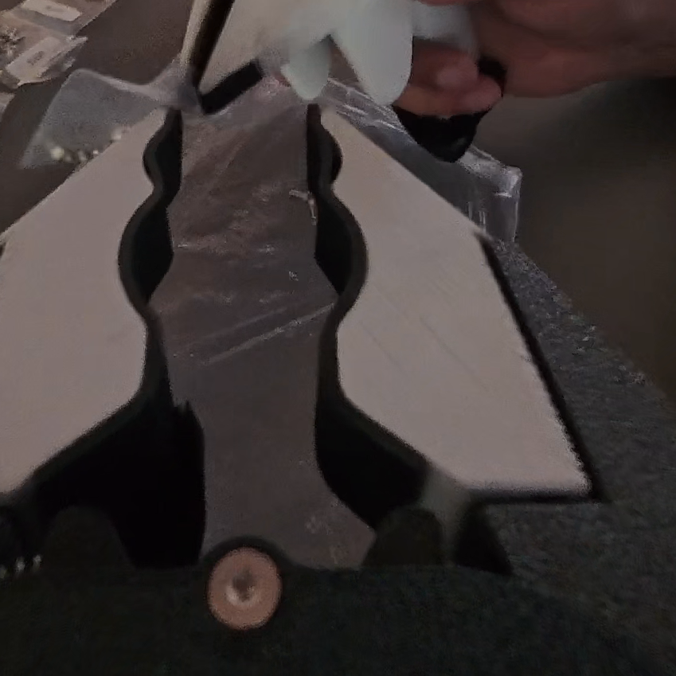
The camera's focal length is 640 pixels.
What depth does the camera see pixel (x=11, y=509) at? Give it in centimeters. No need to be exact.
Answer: 6 centimeters
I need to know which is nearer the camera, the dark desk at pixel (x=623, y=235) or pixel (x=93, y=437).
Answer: pixel (x=93, y=437)
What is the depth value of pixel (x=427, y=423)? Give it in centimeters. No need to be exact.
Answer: 8 centimeters
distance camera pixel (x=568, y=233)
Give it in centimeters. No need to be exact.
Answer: 28 centimeters
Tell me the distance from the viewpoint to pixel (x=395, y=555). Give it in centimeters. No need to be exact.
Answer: 7 centimeters
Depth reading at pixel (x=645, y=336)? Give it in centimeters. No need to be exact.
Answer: 27 centimeters
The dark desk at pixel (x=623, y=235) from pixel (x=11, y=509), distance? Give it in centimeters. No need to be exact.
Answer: 28 centimeters
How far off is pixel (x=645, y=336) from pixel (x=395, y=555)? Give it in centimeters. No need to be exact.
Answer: 23 centimeters
